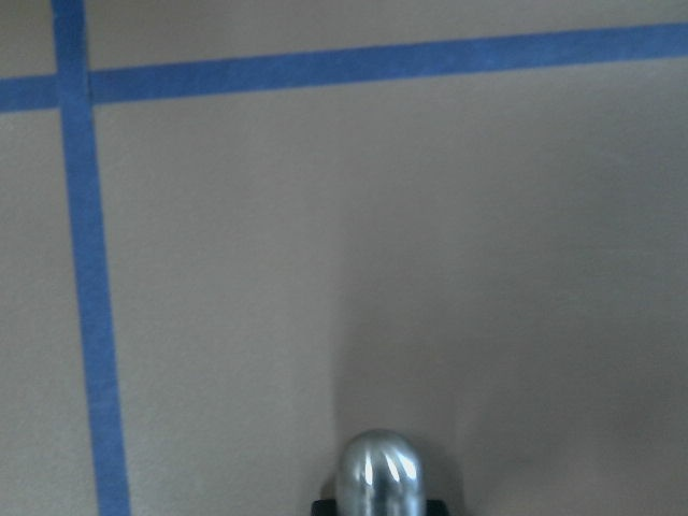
Range to the point at (599,317)? -> 151 mm
Can you tell how far the point at (532,425) is from the camera? -> 153 mm
What depth would a depth sensor at the camera report for the point at (204,195)? -> 149 mm
How far would I have to move to get from the point at (532,425) to the point at (125,481) in a straight line? -> 126 mm
What is the distance between the camera and the point at (43,266)? -> 150 mm
Camera distance of the point at (42,478)? -> 154 mm
Guess how far the point at (125,481) is from the lens. -> 154 mm
I want to know how far the point at (43,266) is from the point at (204,195). -> 53 mm
